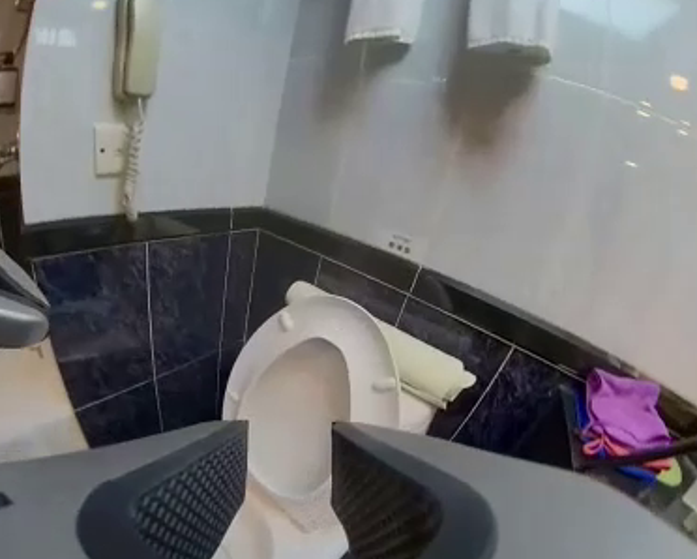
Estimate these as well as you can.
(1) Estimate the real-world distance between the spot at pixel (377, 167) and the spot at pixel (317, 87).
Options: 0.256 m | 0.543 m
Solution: 0.256 m
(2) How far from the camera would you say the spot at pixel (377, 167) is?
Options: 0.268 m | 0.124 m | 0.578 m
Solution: 0.578 m
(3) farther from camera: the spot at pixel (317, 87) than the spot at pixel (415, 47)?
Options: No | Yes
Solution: Yes
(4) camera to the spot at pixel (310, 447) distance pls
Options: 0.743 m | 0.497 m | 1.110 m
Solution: 0.497 m
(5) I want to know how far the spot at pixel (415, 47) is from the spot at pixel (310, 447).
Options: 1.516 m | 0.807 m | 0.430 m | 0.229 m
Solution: 0.807 m
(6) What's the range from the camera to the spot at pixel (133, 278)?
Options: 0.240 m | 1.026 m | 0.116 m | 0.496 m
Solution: 0.496 m
